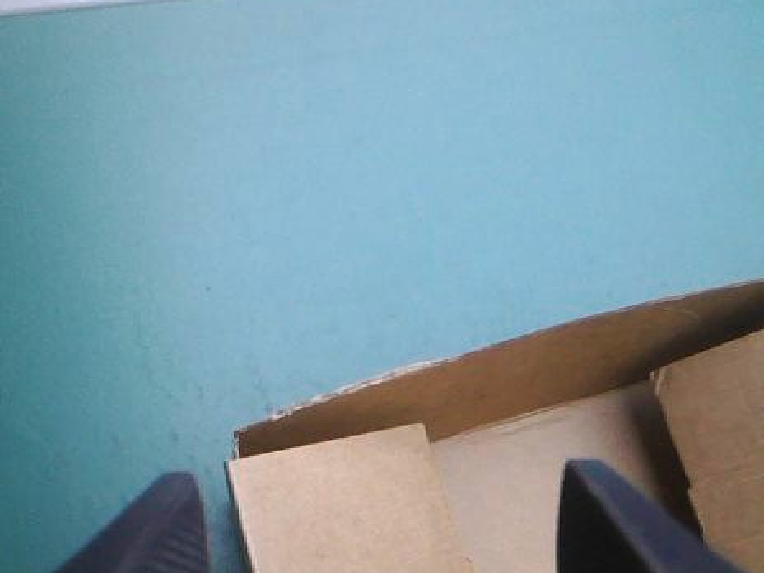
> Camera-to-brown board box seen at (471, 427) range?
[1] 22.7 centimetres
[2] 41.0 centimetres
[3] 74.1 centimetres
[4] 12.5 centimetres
[2]
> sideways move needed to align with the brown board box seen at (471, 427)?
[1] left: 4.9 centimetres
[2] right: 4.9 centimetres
[2]
